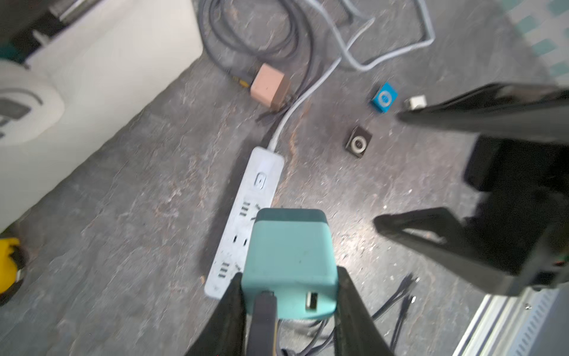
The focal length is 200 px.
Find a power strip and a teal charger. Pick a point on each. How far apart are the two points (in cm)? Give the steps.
Power strip: at (259, 182), depth ≈ 24.9 cm
Teal charger: at (289, 262), depth ≈ 8.3 cm
Difference in the image plane ≈ 4.3 cm
Depth difference = 24.9 − 8.3 = 16.6 cm
Distance = √(difference in the image plane² + depth difference²) = √(4.3² + 16.6²) = 17.1 cm
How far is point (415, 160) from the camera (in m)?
0.333
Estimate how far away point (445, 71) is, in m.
0.362
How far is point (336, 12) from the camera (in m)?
0.325
